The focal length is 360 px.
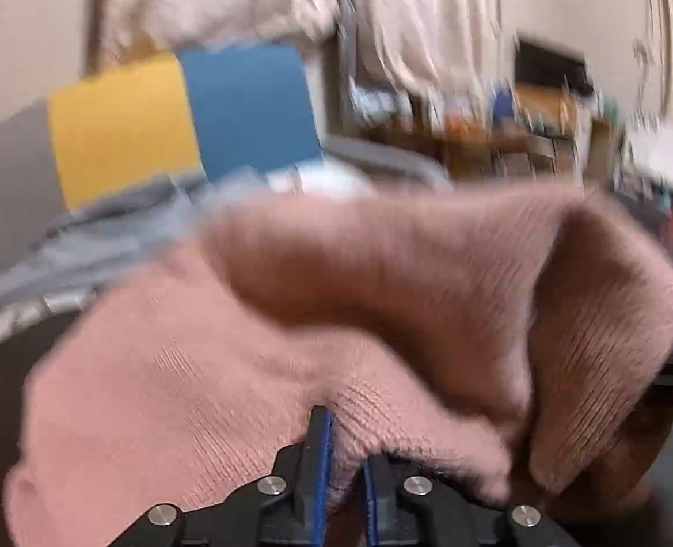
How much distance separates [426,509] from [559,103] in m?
2.384

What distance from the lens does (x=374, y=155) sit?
904mm

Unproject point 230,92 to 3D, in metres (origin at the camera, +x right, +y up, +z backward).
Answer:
(-0.321, 0.564, -0.956)

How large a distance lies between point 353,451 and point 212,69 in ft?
3.750

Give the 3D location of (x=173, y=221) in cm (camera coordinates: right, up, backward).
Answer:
(-36.4, 12.4, -73.5)

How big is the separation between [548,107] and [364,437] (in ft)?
7.756

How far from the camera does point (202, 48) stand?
0.967 metres

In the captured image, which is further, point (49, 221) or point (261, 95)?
point (261, 95)

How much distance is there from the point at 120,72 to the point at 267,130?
51.6 centimetres

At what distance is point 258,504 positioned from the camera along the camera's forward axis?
6.5 centimetres

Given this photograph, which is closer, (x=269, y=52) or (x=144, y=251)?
(x=144, y=251)

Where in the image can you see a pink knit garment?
(409,277)

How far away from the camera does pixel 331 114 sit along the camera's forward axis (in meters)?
1.376

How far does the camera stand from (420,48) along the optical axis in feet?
4.541

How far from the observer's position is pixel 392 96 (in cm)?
136.3

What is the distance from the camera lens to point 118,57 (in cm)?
82.0

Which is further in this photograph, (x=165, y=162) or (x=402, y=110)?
(x=402, y=110)

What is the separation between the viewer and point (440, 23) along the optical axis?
1.371 meters
